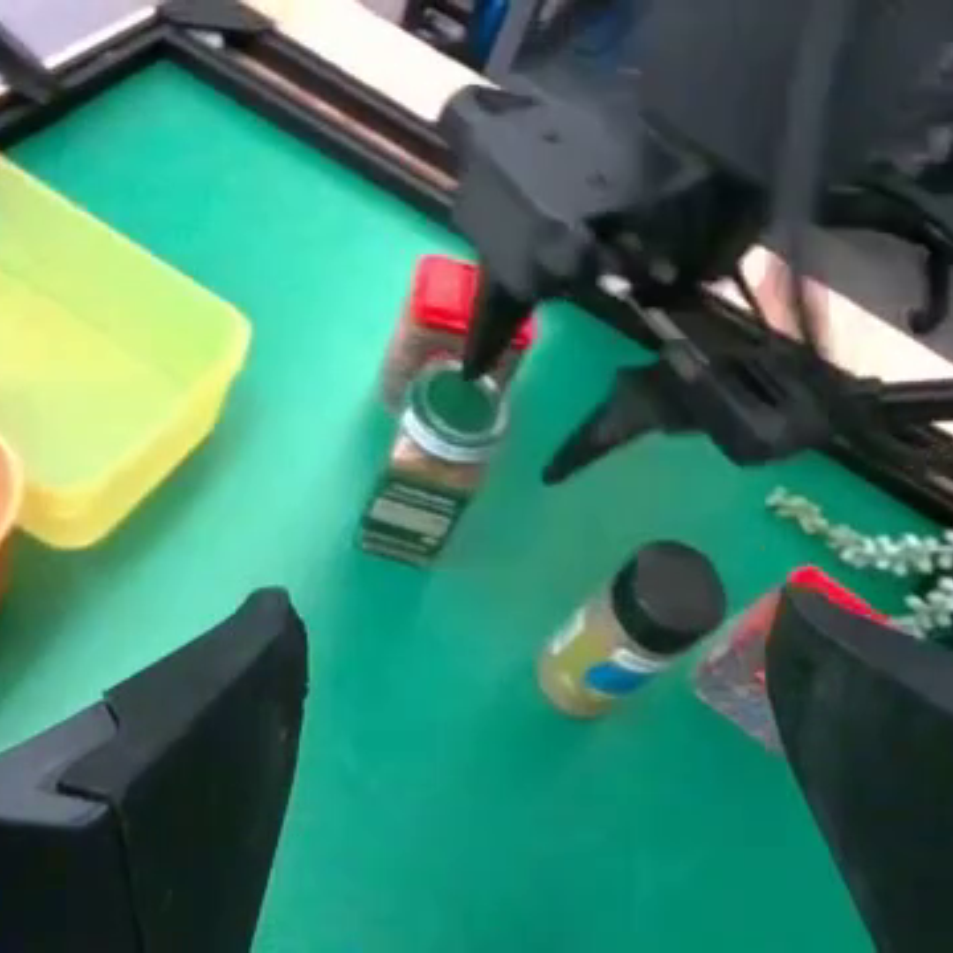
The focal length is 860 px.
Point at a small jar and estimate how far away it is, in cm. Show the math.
Location: (655, 610)
Opposite edges: (597, 595), (664, 666)
Apparent size = √((664 − 597)² + (666 − 595)²) = 98 px
Real size ≈ 4.0 cm
Distance = focal length × real size / apparent size = 860 × 4.0 / 98 = 35.1 cm
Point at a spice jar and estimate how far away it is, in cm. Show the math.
Location: (456, 408)
Opposite edges: (393, 449), (480, 480)
Apparent size = √((480 − 393)² + (480 − 449)²) = 92 px
Real size ≈ 4.0 cm
Distance = focal length × real size / apparent size = 860 × 4.0 / 92 = 37.4 cm
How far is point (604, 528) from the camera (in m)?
0.489
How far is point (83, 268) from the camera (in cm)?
42.1
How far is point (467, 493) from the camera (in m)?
0.379
